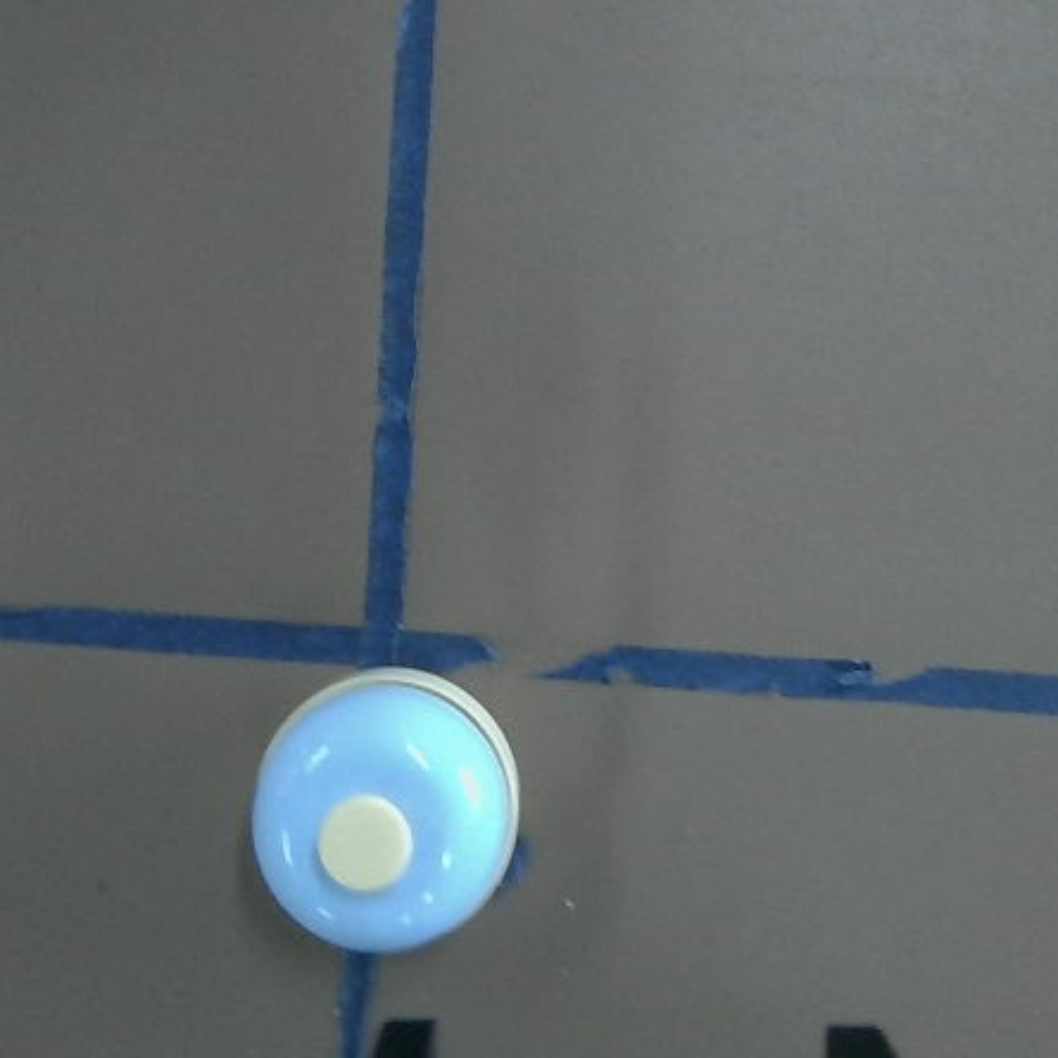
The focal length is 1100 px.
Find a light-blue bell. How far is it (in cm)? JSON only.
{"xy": [386, 809], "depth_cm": 23.8}
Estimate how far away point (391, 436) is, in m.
0.287
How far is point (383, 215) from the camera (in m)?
0.290
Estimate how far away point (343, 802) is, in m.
0.239
